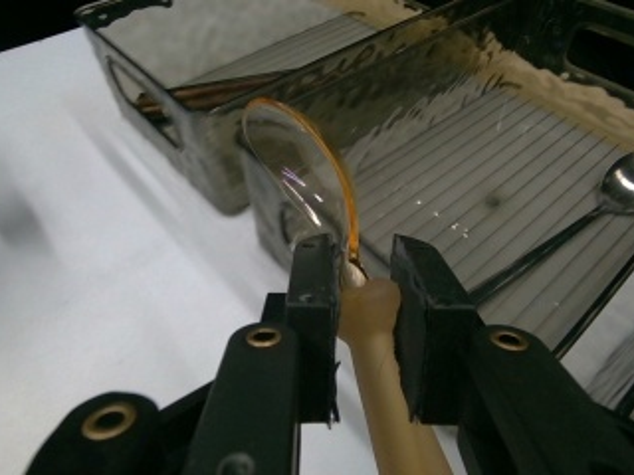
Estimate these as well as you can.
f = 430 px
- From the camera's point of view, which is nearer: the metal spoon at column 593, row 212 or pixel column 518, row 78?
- The metal spoon at column 593, row 212.
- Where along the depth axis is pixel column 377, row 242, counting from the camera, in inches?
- 9.8 inches.
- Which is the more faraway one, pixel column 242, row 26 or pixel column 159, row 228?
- Pixel column 242, row 26.
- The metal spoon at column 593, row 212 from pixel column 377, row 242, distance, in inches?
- 5.3 inches.
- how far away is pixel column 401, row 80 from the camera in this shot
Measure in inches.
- 10.9 inches.
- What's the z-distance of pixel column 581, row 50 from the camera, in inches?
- 11.8 inches.
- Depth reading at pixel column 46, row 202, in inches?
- 10.8 inches.
